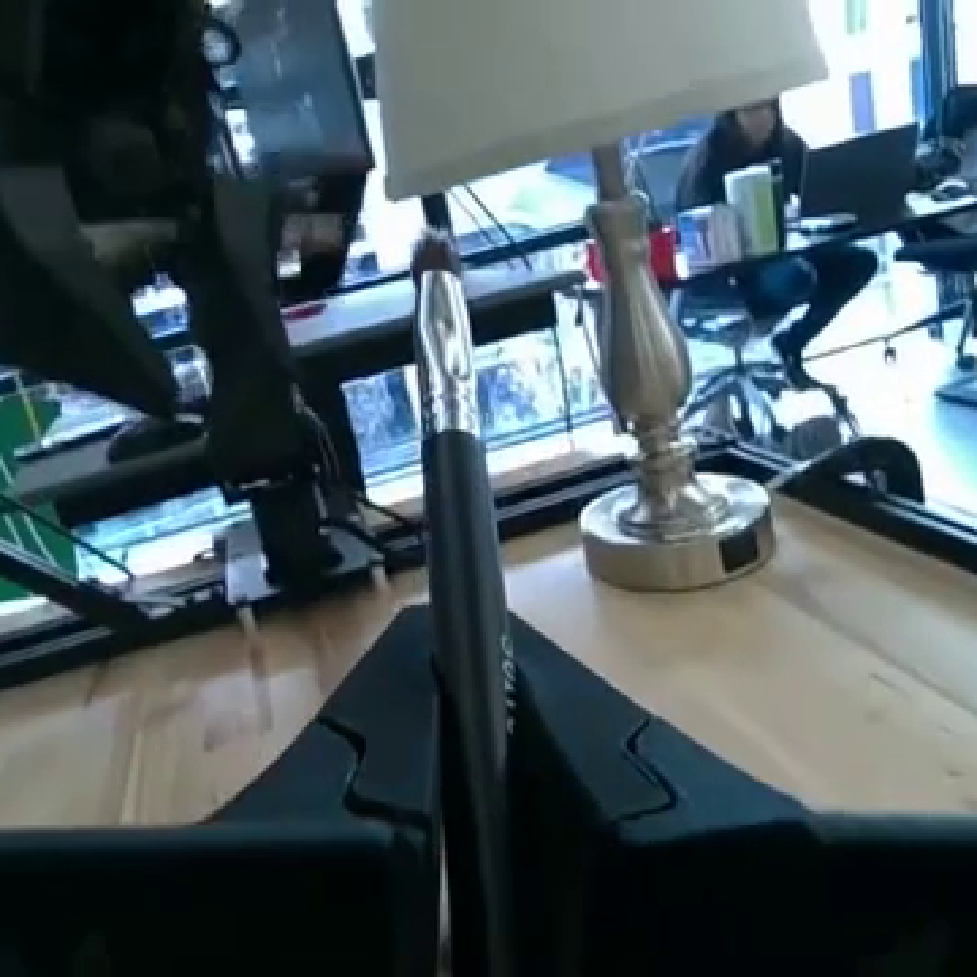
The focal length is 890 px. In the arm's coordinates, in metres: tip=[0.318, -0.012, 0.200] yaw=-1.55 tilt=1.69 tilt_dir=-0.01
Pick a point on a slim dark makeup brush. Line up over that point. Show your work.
Slim dark makeup brush: at (446, 516)
Where the gripper would land: (468, 641)
Offset right in the picture: about 0.001 m
Offset up in the picture: about -0.010 m, ignoring height (the point only appears above the landing spot because of the viewpoint)
Picture right, in the arm's axes = (cos(yaw), sin(yaw)) = (cos(-1.55), sin(-1.55)) = (0.021, -1.000)
Picture up, in the arm's axes = (-sin(yaw), cos(yaw)) = (1.000, 0.021)
Move = offset right * picture right + offset up * picture up = 0.001 * (0.021, -1.000) + (-0.010) * (1.000, 0.021) = (-0.010, -0.001) m
Goal = tip + move = (0.318, -0.012) + (-0.010, -0.001) = (0.308, -0.013) m
Distance to move = sqrt((-0.010)^2 + (-0.001)^2) = 0.010 m
Already lined up (within 0.02 m)? 0.010 < 0.02, so yes
